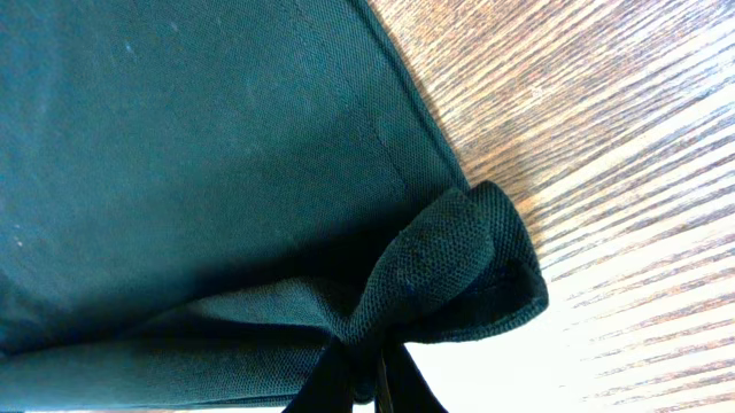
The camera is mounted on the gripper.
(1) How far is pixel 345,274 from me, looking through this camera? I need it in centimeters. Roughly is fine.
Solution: Approximately 16 cm.
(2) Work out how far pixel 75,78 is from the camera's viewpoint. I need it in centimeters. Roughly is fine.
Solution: Approximately 17 cm.
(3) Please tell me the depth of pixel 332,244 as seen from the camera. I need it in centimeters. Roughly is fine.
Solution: Approximately 15 cm.
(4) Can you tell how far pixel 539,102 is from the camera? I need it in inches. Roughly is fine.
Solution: Approximately 4 in.
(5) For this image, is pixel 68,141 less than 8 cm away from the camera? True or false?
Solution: False.
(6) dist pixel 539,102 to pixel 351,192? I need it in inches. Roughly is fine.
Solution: Approximately 3 in.
